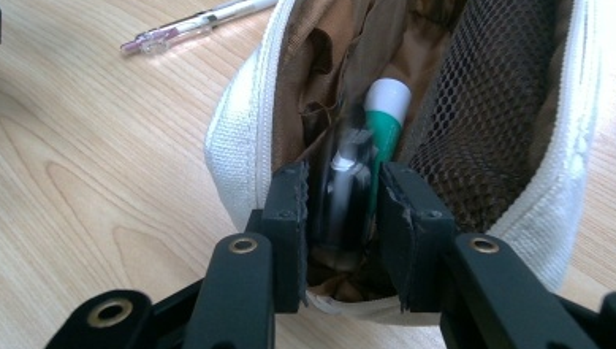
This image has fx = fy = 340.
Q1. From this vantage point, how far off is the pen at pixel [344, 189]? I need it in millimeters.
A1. About 92 mm.

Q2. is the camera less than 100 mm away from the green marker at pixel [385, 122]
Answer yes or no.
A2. no

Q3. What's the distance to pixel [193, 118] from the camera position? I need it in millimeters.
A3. I'd say 207 mm.

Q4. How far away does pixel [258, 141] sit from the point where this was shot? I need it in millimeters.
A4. I'd say 85 mm.

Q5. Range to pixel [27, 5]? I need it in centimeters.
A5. About 25.2 cm from the camera.

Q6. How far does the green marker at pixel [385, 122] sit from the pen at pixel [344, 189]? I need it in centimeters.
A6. Approximately 9.4 cm.

